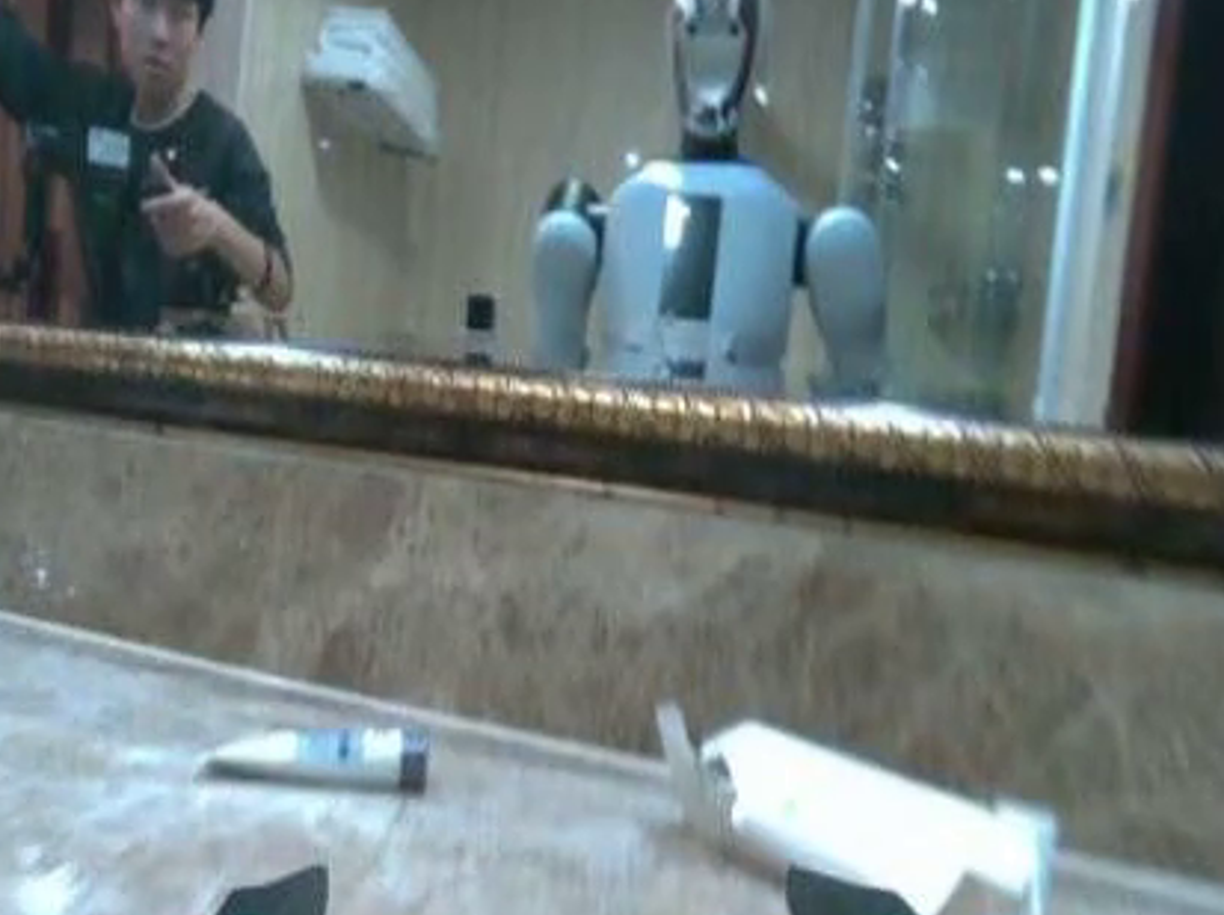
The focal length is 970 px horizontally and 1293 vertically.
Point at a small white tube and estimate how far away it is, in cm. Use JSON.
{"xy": [318, 759], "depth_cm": 49.6}
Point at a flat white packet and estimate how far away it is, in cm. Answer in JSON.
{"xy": [855, 818], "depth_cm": 43.8}
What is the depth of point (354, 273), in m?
3.024
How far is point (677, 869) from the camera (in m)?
0.460
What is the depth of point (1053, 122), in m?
2.101
